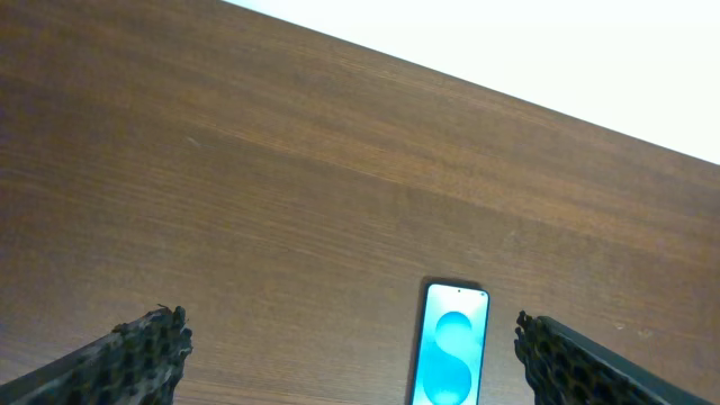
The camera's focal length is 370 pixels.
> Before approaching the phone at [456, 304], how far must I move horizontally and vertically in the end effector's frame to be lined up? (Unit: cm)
You'd move 10.7 centimeters to the right and 21.1 centimeters down.
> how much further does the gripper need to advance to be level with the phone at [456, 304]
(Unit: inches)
9.8 inches ahead.
